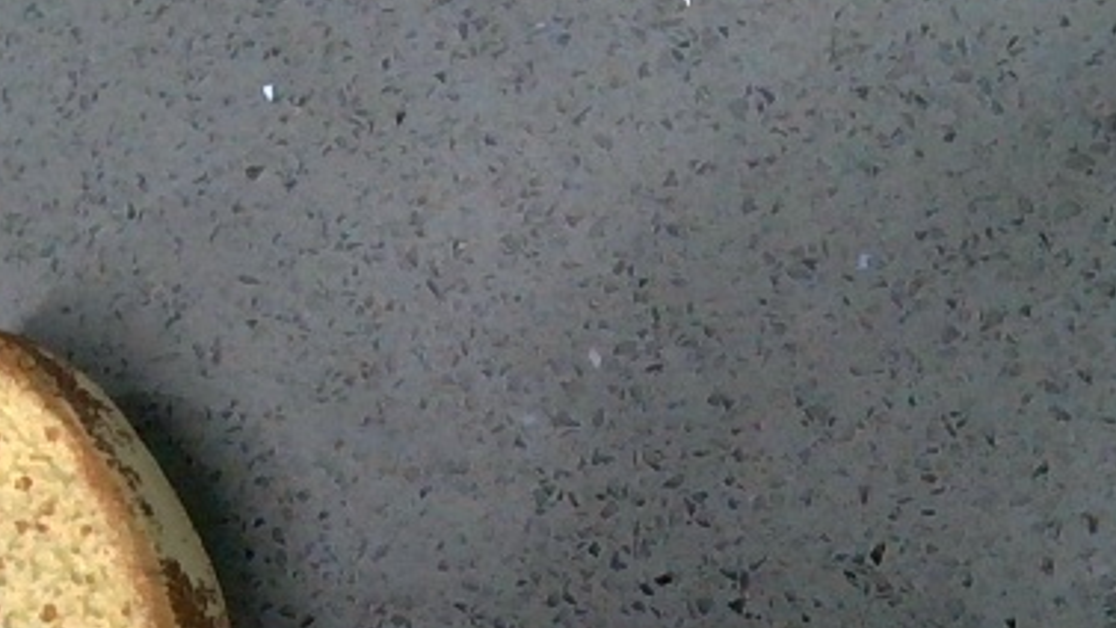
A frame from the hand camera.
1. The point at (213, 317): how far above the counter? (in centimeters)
The point at (213, 317) is 0.0 cm above the counter.
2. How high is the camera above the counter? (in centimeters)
The camera is 18.9 cm above the counter.
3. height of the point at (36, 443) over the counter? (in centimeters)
Measured up from the counter, the point at (36, 443) is at 3.8 cm.
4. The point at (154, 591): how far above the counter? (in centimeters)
Measured up from the counter, the point at (154, 591) is at 3.7 cm.
